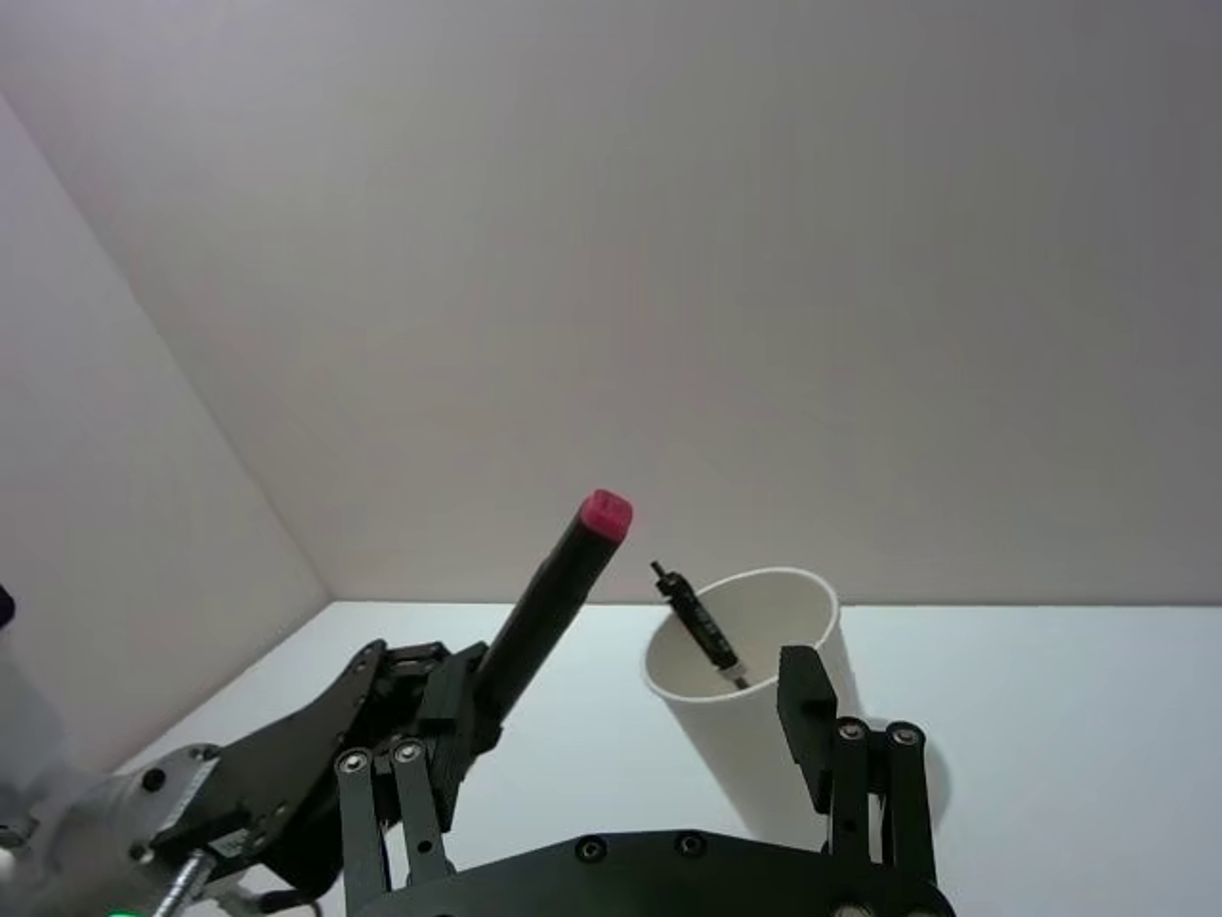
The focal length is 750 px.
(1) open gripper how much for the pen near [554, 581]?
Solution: 15 mm.
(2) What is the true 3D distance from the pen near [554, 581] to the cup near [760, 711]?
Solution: 128 mm.
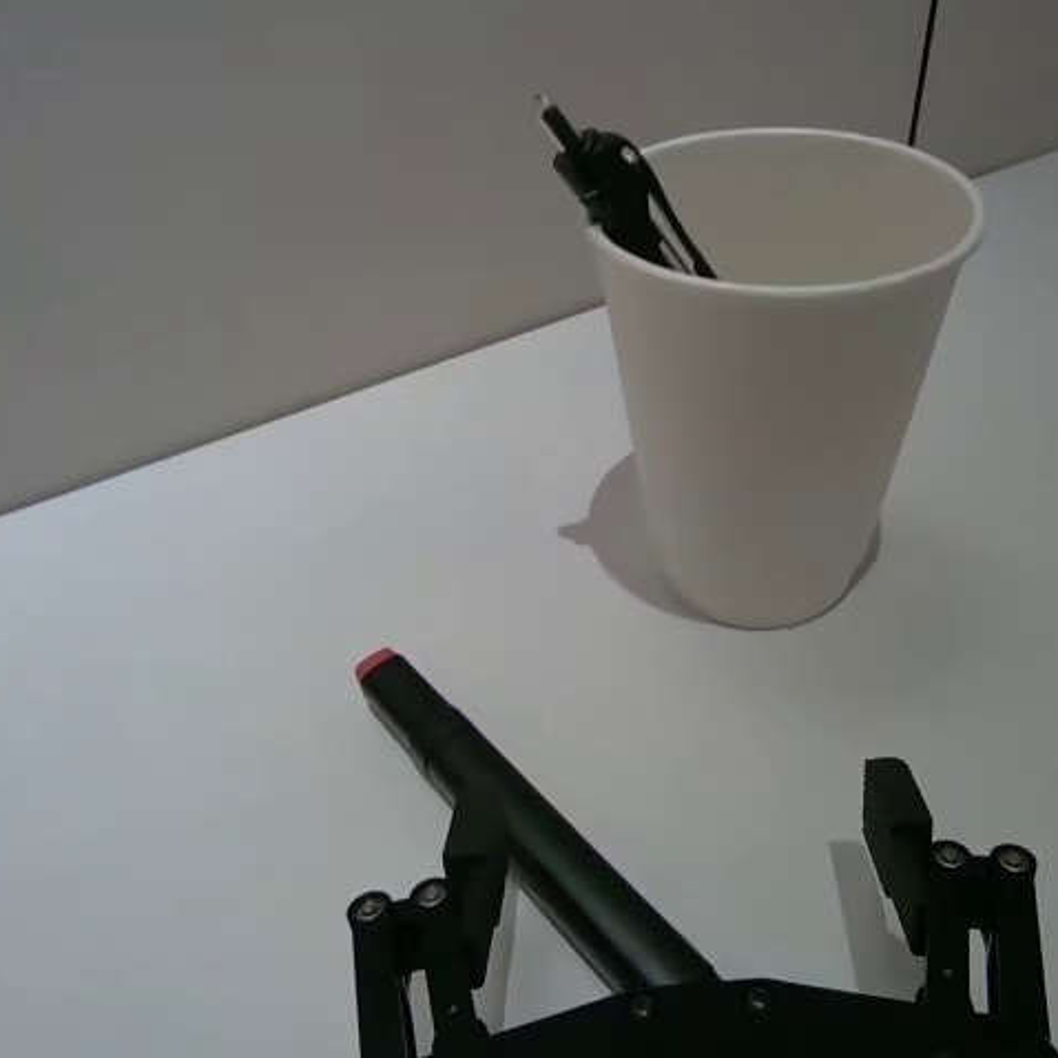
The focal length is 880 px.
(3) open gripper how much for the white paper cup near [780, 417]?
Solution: 78 mm.
